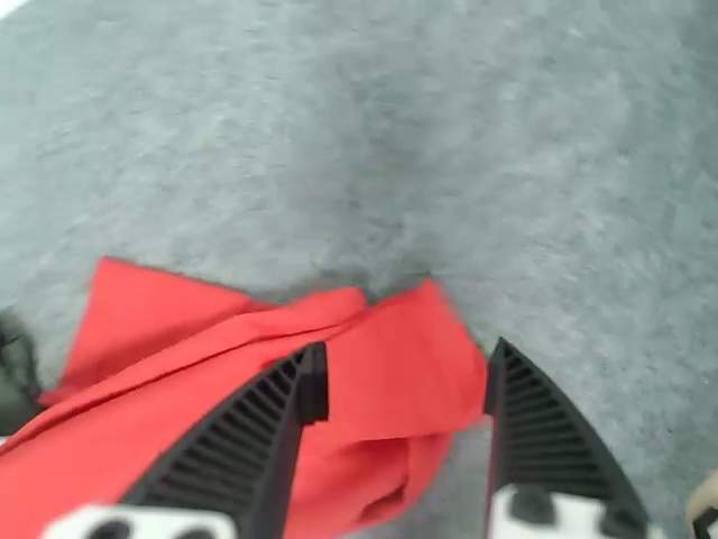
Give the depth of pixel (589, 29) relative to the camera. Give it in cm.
31.4 cm
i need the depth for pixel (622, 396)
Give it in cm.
28.7 cm
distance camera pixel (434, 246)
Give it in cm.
30.6 cm
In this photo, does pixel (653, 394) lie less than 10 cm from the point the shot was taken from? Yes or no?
No
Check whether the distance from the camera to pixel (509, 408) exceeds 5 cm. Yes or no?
Yes
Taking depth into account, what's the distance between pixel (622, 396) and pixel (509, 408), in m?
0.223 m
